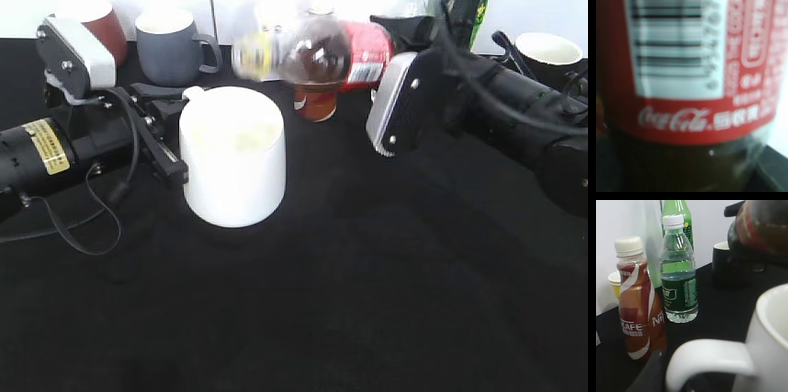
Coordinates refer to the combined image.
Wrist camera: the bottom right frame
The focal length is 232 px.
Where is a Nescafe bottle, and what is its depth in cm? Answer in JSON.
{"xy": [639, 304], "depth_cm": 28.0}
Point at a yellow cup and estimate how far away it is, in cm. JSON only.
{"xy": [614, 280], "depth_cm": 39.0}
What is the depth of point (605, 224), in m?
0.447
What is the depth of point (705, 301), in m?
0.461
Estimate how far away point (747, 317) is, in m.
0.382
